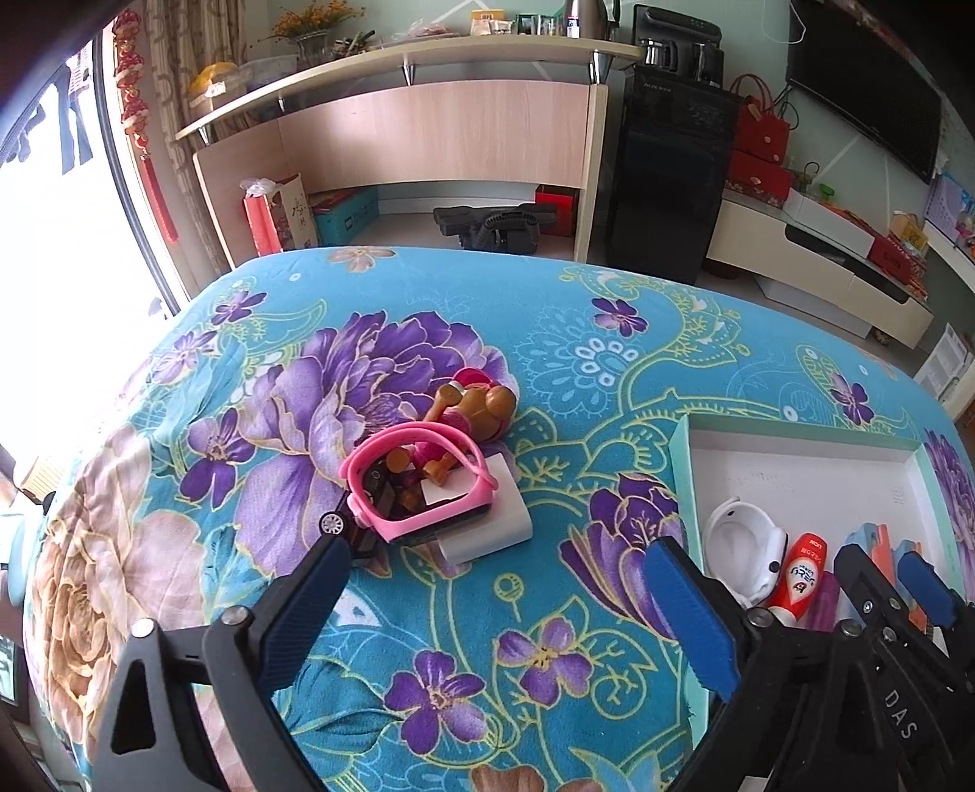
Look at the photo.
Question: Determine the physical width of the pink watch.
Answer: approximately 6.2 centimeters

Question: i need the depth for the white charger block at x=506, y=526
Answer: approximately 16.0 centimeters

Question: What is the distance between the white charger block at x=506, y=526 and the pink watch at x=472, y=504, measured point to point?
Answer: approximately 2.4 centimeters

